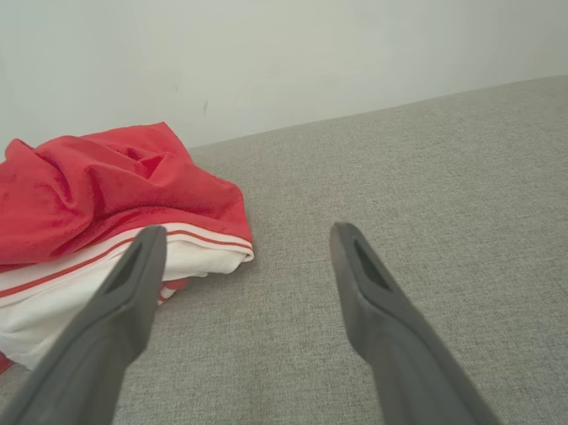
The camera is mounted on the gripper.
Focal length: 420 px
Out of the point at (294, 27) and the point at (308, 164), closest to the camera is the point at (308, 164).
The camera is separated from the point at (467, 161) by 310 millimetres.
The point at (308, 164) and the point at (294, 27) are 290 millimetres apart.
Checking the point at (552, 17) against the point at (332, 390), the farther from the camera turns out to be the point at (552, 17).
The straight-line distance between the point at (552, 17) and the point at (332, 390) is 598 millimetres.
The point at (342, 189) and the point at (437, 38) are 374 millimetres apart.
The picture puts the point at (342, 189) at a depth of 307 millimetres.
